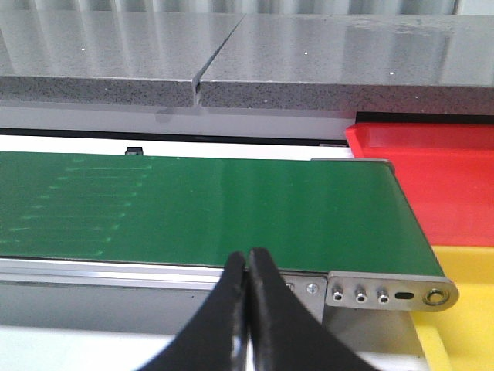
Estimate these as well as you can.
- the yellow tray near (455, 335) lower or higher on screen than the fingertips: lower
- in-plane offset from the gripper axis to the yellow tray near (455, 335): 152 millimetres right; 138 millimetres down
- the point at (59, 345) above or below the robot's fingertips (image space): below
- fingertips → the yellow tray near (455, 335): 241 millimetres
